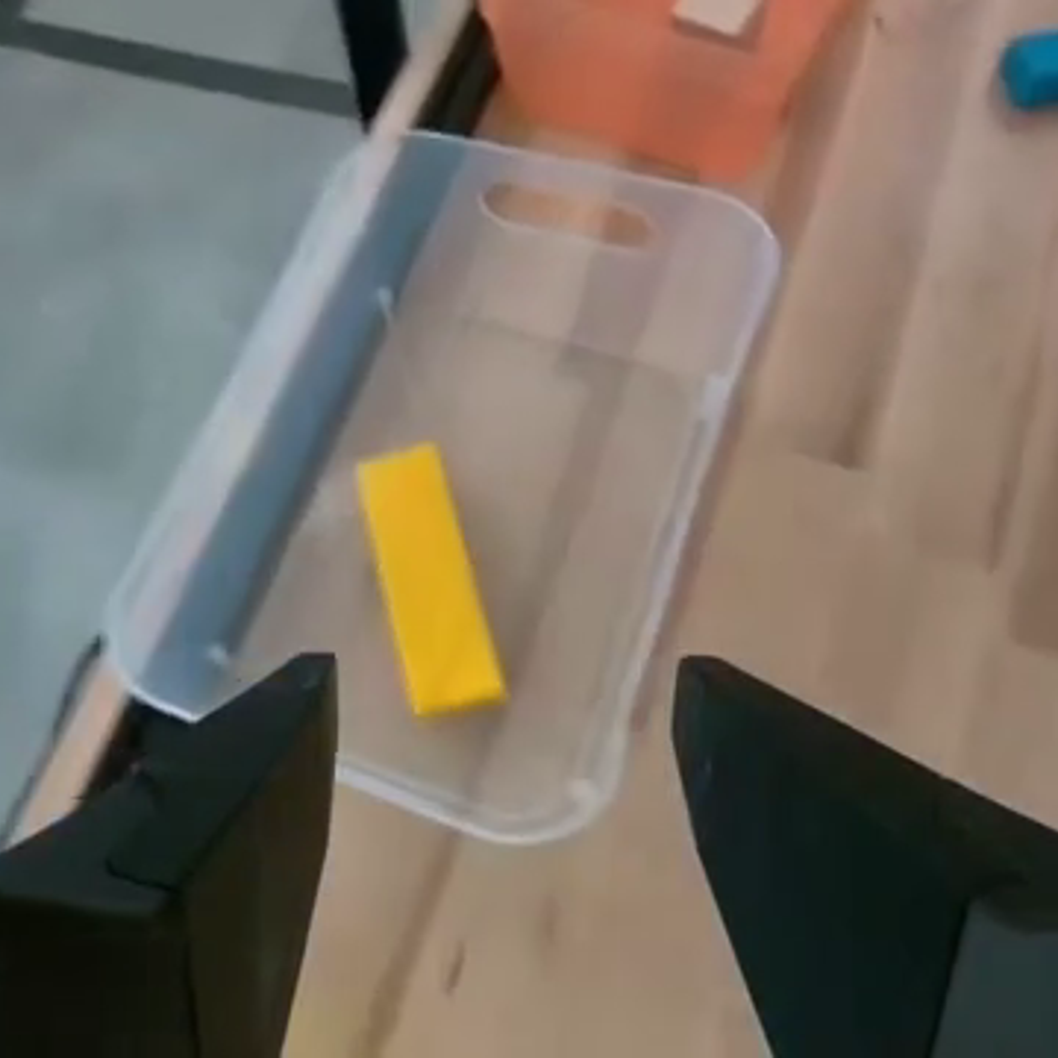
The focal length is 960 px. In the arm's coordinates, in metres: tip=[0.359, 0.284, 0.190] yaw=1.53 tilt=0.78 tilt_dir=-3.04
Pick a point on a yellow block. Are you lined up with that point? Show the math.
Yellow block: at (439, 621)
Where the gripper would land, going straight down: (568, 866)
Offset right in the picture ≈ -0.036 m
Offset up in the picture ≈ 0.073 m
Picture right, in the arm's axes = (cos(yaw), sin(yaw)) = (cos(1.53), sin(1.53)) = (0.041, 0.999)
Picture up, in the arm's axes = (-sin(yaw), cos(yaw)) = (-0.999, 0.041)
Move = offset right · picture right + offset up · picture up = -0.036 · (0.041, 0.999) + 0.073 · (-0.999, 0.041) = (-0.074, -0.033) m
Target = tip + move = (0.359, 0.284) + (-0.074, -0.033) = (0.285, 0.251) m
Distance to move = √((-0.074)² + (-0.033)²) = 0.081 m
Lined up (within 0.02 m)? 0.081 ≥ 0.02, so no
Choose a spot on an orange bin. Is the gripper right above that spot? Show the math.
Orange bin: at (627, 77)
Where the gripper would land, going straight down: (568, 866)
Offset right in the picture ≈ 0.041 m
Offset up in the picture ≈ 0.279 m
Picture right, in the arm's axes = (cos(yaw), sin(yaw)) = (cos(1.53), sin(1.53)) = (0.041, 0.999)
Picture up, in the arm's axes = (-sin(yaw), cos(yaw)) = (-0.999, 0.041)
Move = offset right · picture right + offset up · picture up = 0.041 · (0.041, 0.999) + 0.279 · (-0.999, 0.041) = (-0.277, 0.052) m
Target = tip + move = (0.359, 0.284) + (-0.277, 0.052) = (0.082, 0.336) m
Distance to move = √((-0.277)² + 0.052²) = 0.282 m
Lined up (within 0.02 m)? 0.282 ≥ 0.02, so no
